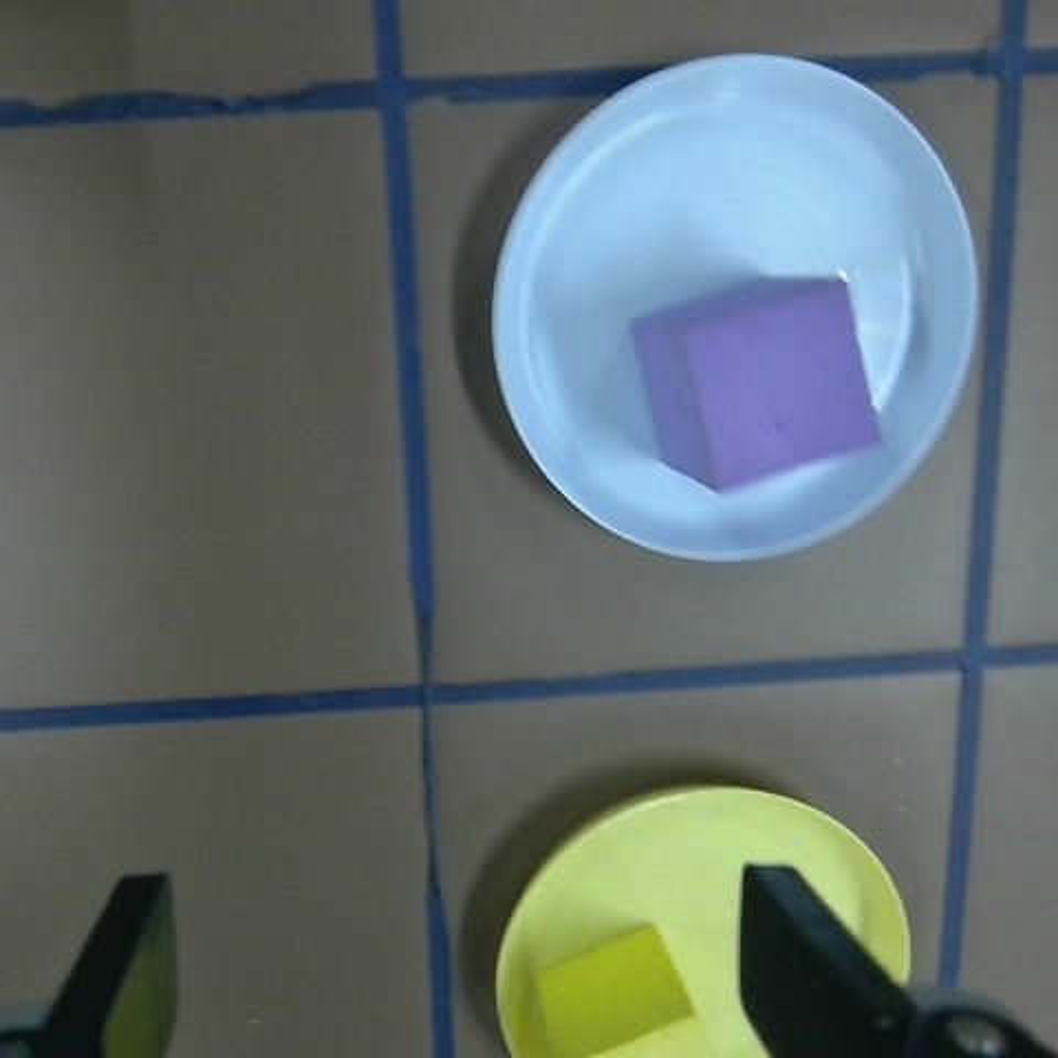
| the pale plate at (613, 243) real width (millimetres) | 189 |
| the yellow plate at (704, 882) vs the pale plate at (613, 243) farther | yellow plate |
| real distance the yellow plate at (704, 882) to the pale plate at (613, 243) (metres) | 0.28 |
